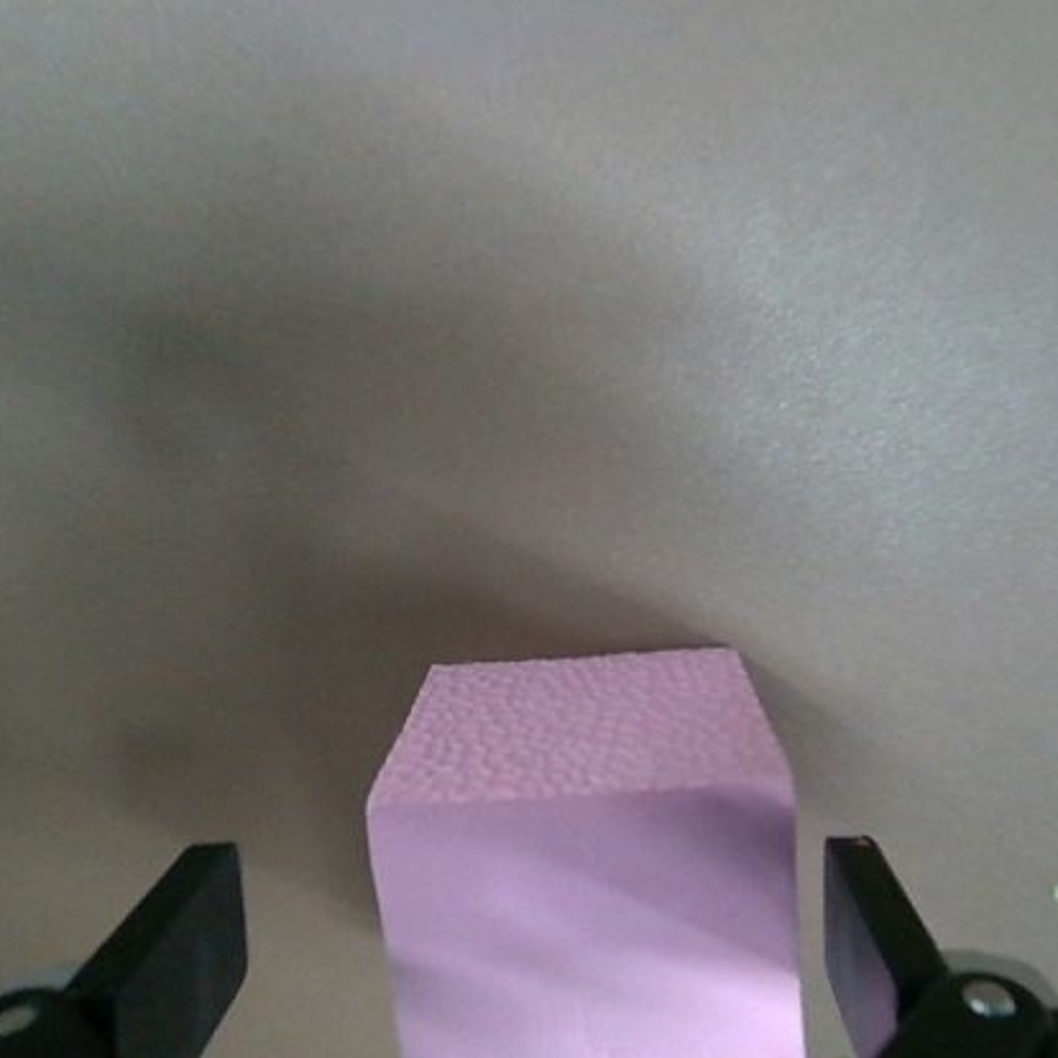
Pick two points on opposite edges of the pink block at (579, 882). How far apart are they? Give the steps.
Actual span ≈ 5.6 cm
Endpoints: (379, 891), (793, 873)
Span in the image = √((793 - 379)² + (891 - 873)²) = 414 px
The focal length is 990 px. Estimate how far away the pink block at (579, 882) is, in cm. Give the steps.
Depth = focal length × actual span / span in the image = 990 × 5.6 / 414 = 13.4 cm
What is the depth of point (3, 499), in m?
0.185
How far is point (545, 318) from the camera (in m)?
0.180
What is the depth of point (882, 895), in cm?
12.9
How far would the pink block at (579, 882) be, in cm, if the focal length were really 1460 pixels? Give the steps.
Depth = focal length × actual span / span in the image = 1460 × 5.6 / 414 = 19.7 cm
